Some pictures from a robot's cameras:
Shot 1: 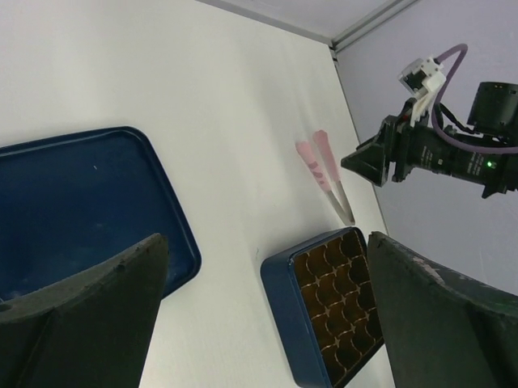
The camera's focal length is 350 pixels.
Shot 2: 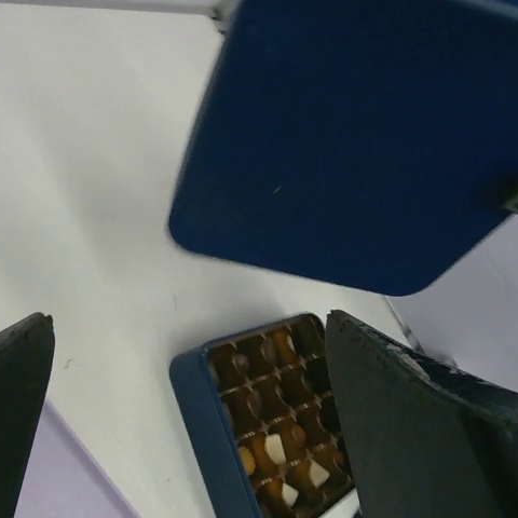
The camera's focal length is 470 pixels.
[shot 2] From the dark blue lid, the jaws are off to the left as seen in the photo.
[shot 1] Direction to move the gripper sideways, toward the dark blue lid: left.
